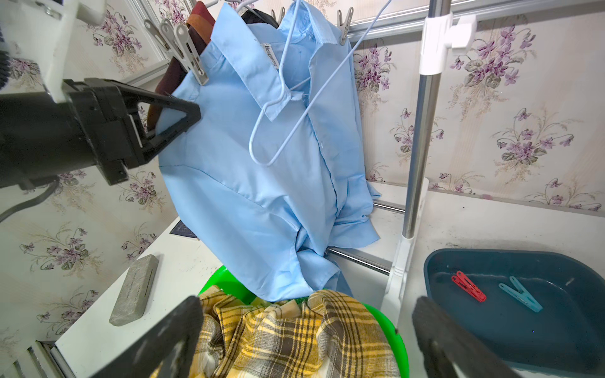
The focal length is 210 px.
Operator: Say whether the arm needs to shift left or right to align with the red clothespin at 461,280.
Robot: Right.
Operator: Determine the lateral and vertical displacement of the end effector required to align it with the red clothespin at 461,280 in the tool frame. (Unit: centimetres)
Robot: 29.6 cm right / 24.0 cm down.
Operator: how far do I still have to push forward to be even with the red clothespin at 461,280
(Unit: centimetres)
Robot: 22.8 cm.
